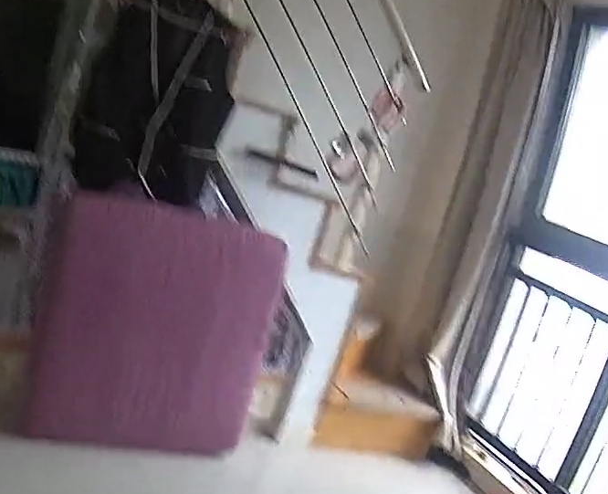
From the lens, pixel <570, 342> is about 2.63m away.
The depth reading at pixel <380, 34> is 2.33m.
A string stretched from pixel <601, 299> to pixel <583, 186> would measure 0.51m.
